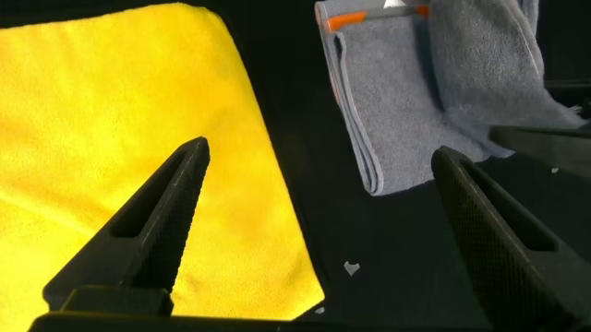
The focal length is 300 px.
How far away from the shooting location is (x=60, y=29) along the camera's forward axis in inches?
8.12

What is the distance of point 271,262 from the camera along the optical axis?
243mm

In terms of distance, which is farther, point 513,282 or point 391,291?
point 391,291

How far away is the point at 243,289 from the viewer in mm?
235

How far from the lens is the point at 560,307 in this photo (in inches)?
2.42

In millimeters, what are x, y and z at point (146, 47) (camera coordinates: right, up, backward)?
(-108, 88, -222)

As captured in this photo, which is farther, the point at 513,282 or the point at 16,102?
the point at 16,102

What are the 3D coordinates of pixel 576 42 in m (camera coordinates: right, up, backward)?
(0.397, 0.169, -0.410)

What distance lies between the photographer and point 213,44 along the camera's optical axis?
24.0 centimetres

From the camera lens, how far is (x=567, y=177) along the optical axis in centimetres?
38.0

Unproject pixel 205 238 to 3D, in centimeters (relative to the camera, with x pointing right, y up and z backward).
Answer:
(-6.5, -5.7, -23.0)

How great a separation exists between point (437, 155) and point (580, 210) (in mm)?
417

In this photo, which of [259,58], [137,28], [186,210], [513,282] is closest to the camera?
[513,282]

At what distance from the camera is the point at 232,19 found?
0.256 meters

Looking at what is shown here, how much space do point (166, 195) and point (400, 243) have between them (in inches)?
10.23

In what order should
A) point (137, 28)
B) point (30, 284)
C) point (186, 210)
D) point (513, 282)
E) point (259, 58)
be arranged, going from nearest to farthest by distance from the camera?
point (513, 282), point (186, 210), point (30, 284), point (137, 28), point (259, 58)

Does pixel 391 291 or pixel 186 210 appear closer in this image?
pixel 186 210

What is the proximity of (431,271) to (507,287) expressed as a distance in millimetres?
254

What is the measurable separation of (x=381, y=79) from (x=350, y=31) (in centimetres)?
5.3

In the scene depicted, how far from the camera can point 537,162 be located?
366mm

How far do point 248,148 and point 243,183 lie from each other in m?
0.029

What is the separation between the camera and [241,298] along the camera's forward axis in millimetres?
234

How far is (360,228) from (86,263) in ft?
0.801
